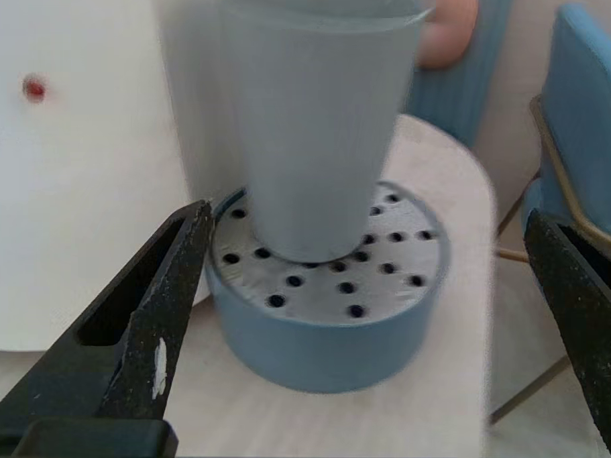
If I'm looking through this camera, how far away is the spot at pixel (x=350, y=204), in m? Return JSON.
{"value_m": 0.208}

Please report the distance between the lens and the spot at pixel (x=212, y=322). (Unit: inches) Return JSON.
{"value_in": 9.9}

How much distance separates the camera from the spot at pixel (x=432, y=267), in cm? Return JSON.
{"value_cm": 21.6}

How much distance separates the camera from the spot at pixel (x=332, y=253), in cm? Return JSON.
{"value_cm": 22.4}

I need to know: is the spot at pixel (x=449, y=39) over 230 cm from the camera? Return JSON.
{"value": false}

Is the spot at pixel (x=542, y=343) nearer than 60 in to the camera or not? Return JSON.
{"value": true}

